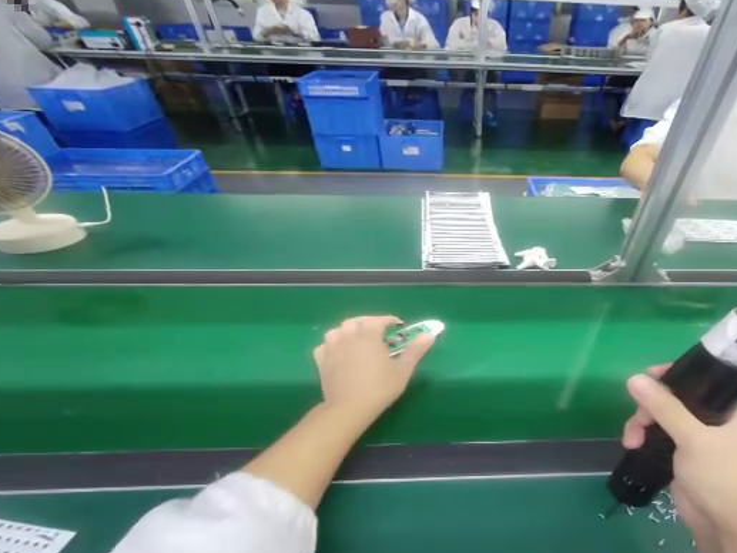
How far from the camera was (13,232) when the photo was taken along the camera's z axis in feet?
2.76

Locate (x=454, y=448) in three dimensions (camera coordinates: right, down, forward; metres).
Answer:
(0.075, 0.204, 0.372)

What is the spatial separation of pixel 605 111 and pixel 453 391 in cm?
511.3

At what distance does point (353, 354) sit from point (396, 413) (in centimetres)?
10.1

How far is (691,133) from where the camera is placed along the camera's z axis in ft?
1.36

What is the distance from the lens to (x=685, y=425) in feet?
0.69

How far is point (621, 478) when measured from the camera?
10.18 inches

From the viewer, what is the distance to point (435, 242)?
714 mm

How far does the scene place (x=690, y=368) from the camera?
0.22 m

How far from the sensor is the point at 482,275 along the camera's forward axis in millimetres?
641

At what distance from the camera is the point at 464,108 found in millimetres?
4723

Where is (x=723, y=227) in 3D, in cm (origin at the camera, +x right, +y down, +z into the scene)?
(66.2, -13.0, 71.2)

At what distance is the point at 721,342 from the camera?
20.0cm

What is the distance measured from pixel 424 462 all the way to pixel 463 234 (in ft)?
1.62

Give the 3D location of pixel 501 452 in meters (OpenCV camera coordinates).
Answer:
(0.113, 0.203, 0.353)
